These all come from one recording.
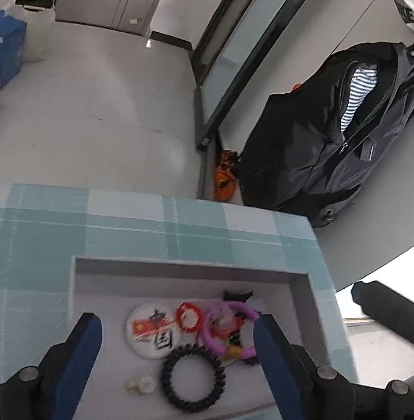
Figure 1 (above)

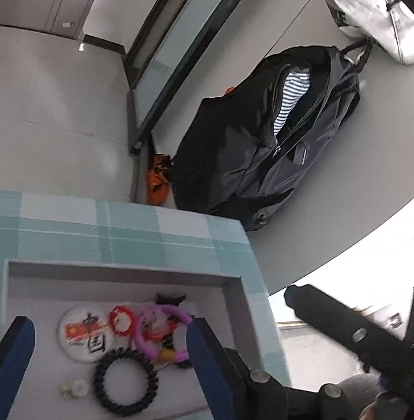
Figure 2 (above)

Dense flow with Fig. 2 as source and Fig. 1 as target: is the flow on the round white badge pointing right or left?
right
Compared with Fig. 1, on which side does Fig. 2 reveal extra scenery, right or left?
right
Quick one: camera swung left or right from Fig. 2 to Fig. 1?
left
